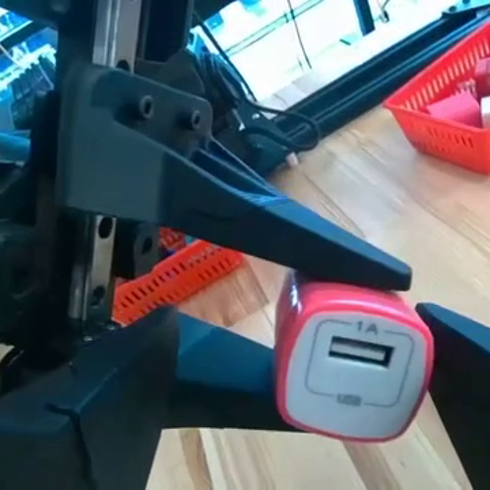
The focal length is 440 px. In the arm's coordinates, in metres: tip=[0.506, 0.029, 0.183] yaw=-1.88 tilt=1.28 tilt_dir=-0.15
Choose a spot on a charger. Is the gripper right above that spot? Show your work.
Charger: pixel (353, 335)
Spot straight below the gripper: (306, 320)
Offset right in the image ≈ 0.013 m
Offset up in the image ≈ -0.018 m
Image right, in the arm's axes = (cos(yaw), sin(yaw)) = (cos(-1.88), sin(-1.88)) = (-0.304, -0.953)
Image up, in the arm's axes = (-sin(yaw), cos(yaw)) = (0.953, -0.304)
Move = offset right · image right + offset up · image up = 0.013 · (-0.304, -0.953) + (-0.018) · (0.953, -0.304) = (-0.021, -0.007) m
New position = tip + move = (0.506, 0.029) + (-0.021, -0.007) = (0.485, 0.022) m
Distance to move = √((-0.021)² + (-0.007)²) = 0.022 m
Lined up (within 0.02 m)? 0.022 ≥ 0.02, so no
